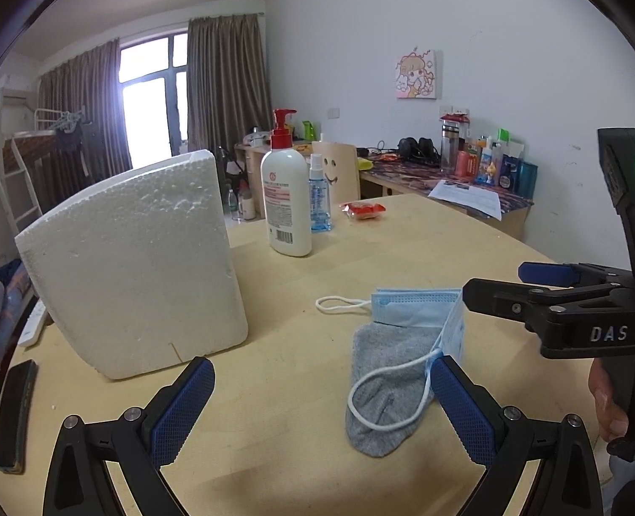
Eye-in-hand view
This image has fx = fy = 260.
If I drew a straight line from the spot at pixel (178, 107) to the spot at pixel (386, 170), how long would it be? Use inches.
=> 127.4 in.
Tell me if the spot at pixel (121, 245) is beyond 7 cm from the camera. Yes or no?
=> Yes.
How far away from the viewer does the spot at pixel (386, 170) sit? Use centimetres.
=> 93.1 cm.
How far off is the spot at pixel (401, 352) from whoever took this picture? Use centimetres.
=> 16.5 cm.
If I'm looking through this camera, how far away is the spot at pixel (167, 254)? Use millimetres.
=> 155 mm.
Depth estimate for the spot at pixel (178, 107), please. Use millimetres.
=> 2696 mm.
